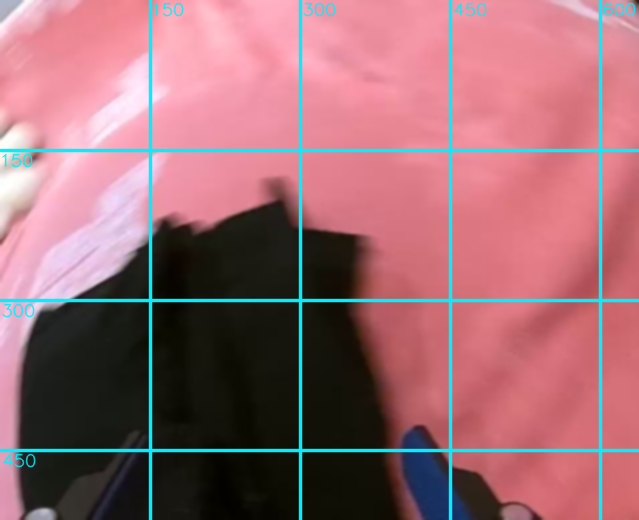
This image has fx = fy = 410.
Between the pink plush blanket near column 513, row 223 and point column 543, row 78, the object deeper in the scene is point column 543, row 78.
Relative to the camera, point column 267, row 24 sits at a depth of 66 cm.
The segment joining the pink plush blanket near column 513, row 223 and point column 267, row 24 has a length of 61 cm.
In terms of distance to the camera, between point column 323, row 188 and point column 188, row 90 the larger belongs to point column 188, row 90.
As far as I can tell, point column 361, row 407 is 18 cm from the camera.
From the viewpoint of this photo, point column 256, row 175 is 38 cm away.
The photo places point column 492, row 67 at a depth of 34 cm.
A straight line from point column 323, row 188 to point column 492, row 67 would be 20 cm long.
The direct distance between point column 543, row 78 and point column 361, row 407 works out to 32 cm.
